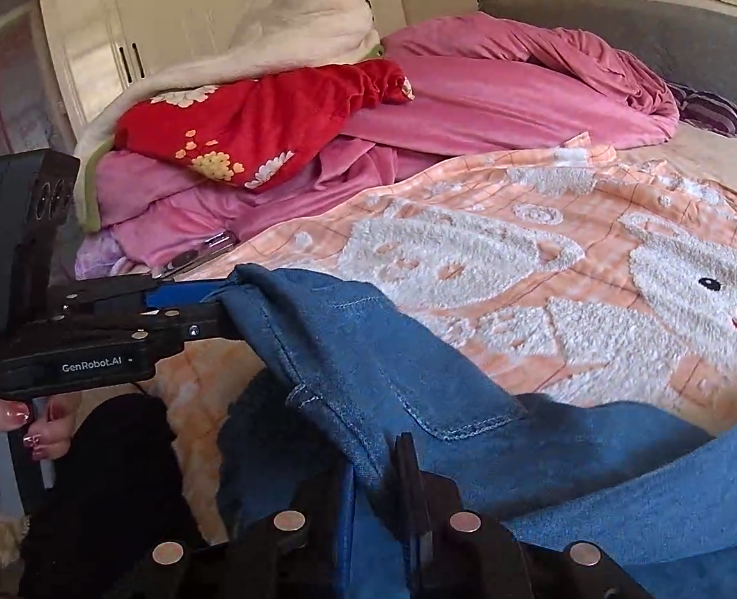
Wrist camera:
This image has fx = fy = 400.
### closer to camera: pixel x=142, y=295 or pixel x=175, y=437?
pixel x=142, y=295

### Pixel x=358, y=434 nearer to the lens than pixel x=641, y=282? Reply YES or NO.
YES

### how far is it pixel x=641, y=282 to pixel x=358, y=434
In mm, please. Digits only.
304

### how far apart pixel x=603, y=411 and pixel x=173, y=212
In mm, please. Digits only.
645

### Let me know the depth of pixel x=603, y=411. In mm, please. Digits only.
183

